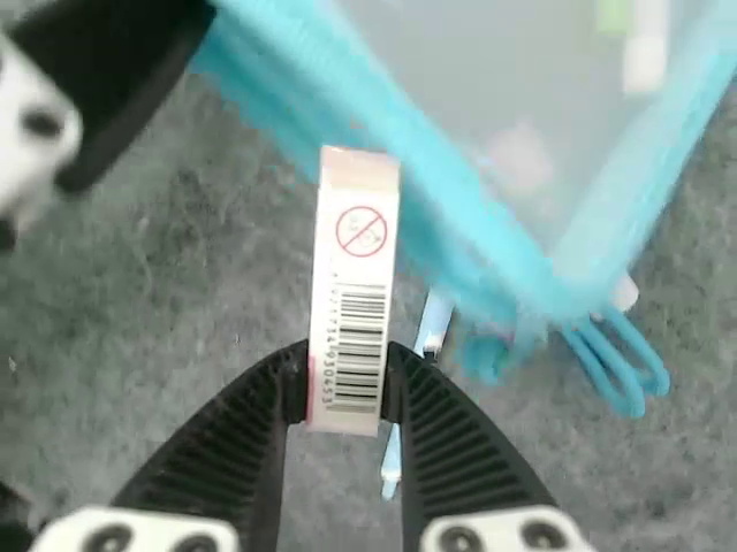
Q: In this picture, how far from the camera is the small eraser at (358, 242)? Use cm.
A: ~10.2 cm
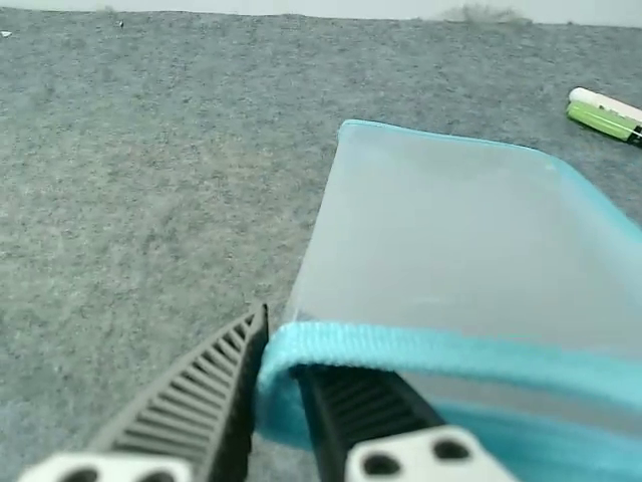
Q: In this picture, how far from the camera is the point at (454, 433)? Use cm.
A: ~7.6 cm
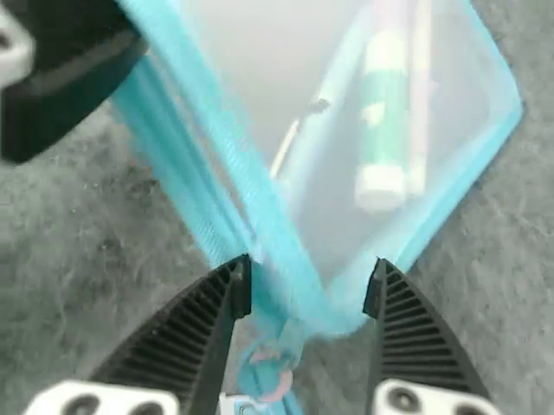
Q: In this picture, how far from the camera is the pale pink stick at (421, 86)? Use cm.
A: ~23.4 cm
